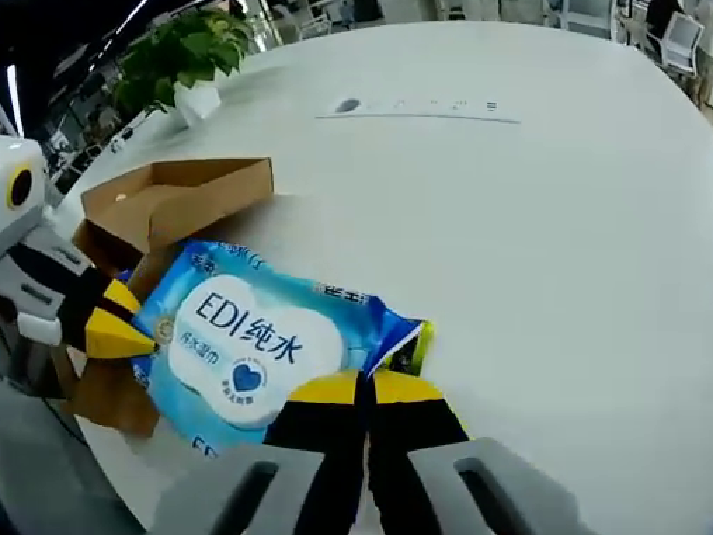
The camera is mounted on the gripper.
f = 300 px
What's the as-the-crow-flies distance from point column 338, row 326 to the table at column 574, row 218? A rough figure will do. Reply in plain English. They're about 22 cm apart.
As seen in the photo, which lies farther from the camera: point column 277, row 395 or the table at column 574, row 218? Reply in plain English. the table at column 574, row 218
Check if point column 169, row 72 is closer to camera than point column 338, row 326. No
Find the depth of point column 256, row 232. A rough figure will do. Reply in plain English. 30 cm.
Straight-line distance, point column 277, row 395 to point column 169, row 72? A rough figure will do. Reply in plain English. 68 cm or so.
